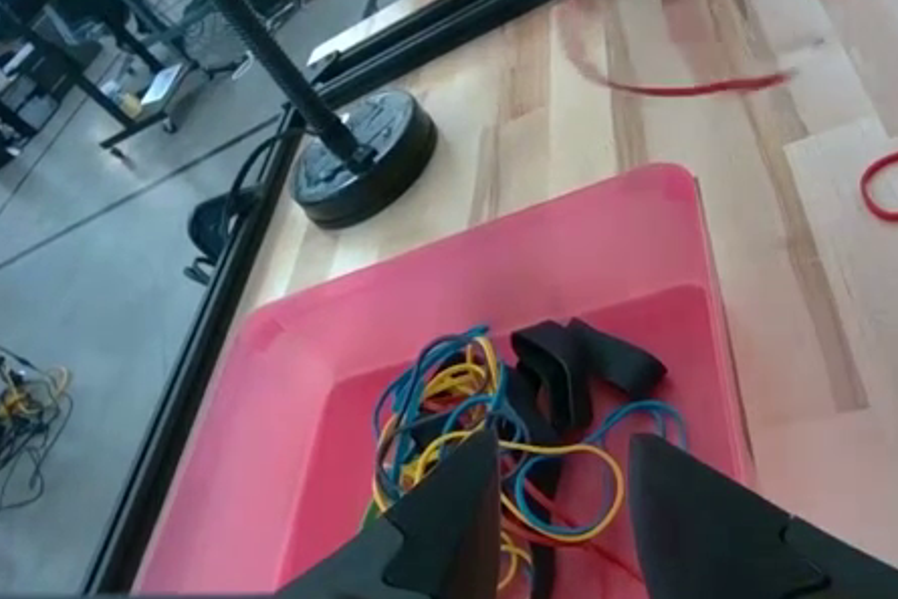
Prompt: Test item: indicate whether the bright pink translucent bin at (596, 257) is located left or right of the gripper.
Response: right

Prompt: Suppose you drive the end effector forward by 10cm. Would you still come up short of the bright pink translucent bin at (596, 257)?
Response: yes

